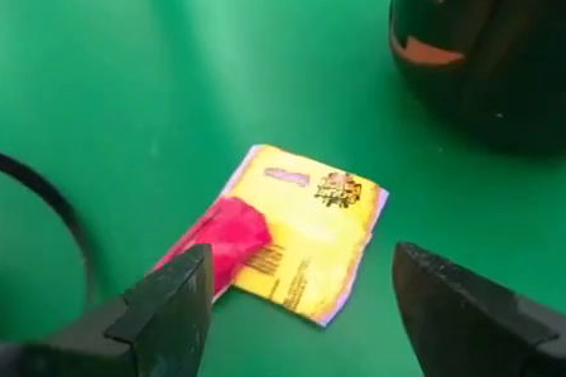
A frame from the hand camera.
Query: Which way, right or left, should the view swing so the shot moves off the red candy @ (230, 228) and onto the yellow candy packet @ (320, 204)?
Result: right
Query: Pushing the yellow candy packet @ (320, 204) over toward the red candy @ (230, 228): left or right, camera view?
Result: left
